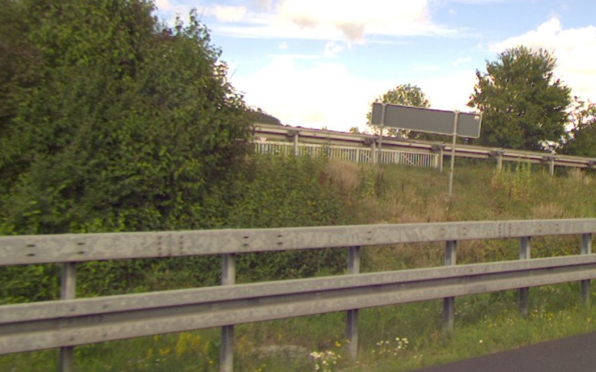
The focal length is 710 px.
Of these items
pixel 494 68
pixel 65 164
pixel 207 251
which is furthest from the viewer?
pixel 494 68

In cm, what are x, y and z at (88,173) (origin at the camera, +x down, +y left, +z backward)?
(-14, 252, -902)

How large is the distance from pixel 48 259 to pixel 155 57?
16.7ft

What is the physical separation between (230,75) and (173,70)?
141 centimetres

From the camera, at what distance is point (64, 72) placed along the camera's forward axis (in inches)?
365

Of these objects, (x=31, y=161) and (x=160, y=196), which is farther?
(x=160, y=196)

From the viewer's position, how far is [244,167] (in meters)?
11.8

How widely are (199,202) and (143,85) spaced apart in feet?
5.53

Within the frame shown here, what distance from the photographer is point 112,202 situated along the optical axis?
9.02 metres

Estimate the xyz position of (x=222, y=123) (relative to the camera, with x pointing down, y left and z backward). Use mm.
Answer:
(-905, 1114, -10963)

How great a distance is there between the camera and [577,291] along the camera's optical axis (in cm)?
1023

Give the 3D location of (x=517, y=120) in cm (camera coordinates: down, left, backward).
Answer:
(-353, -1227, -3874)

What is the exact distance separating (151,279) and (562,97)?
36.1 m

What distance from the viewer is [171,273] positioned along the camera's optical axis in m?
9.12

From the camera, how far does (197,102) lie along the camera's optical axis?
9611 millimetres

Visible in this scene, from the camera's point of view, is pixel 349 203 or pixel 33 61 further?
pixel 349 203

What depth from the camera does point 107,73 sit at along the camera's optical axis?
9.50 m

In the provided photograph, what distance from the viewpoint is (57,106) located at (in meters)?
8.77

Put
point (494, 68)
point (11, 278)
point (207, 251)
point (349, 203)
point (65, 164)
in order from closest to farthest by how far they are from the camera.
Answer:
point (207, 251) < point (11, 278) < point (65, 164) < point (349, 203) < point (494, 68)

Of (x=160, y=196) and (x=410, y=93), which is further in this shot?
(x=410, y=93)

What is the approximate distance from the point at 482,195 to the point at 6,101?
1033 centimetres

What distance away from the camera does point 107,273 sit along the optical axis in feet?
27.7

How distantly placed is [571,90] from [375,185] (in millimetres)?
31203
